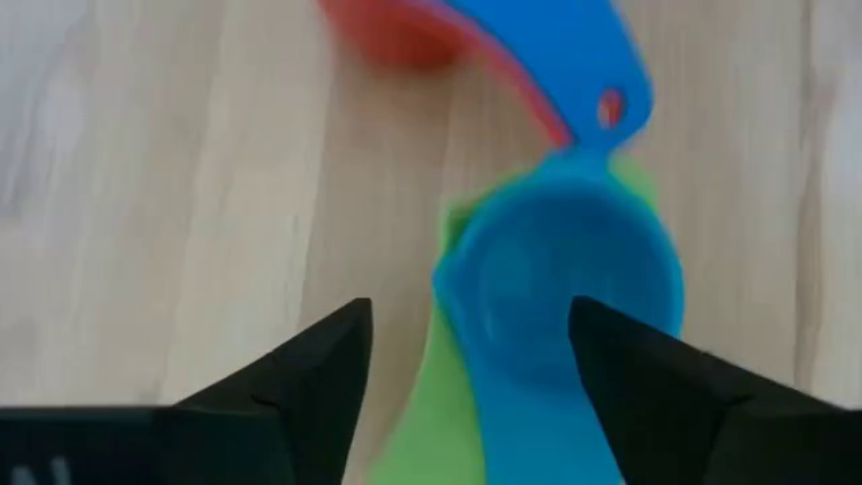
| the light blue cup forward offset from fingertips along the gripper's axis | 0.027 metres |
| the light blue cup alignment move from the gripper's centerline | right by 0.029 metres; up by 0.012 metres |
